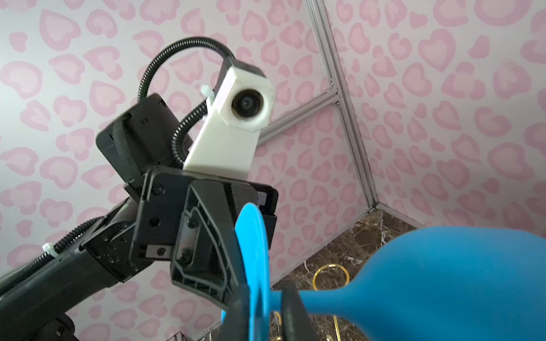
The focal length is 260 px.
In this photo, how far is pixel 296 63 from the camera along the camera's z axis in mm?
737

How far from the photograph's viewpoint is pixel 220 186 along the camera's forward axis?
0.172 m

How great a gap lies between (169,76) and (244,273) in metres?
0.615

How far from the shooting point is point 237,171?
0.653 feet

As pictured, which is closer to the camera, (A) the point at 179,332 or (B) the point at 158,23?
(B) the point at 158,23

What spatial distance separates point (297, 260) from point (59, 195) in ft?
2.140

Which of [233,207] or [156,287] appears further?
[156,287]

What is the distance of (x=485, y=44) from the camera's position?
17.15 inches

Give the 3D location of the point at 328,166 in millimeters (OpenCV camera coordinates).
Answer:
(179, -16, 867)

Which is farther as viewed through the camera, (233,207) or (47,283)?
(47,283)

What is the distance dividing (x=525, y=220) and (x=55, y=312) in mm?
761

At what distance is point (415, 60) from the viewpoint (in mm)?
557

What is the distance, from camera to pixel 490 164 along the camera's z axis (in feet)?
1.739

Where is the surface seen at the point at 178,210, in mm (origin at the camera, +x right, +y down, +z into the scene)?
(-65, 25, 179)

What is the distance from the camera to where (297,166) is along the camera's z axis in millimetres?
825

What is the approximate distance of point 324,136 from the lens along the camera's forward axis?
0.834 meters

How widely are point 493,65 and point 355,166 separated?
494 mm
